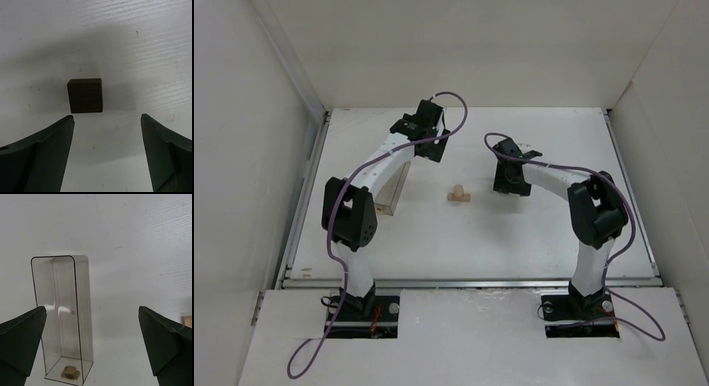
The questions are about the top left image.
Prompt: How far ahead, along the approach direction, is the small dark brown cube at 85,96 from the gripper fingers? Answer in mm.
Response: about 10 mm

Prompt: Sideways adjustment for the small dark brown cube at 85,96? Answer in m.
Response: 0.019 m left

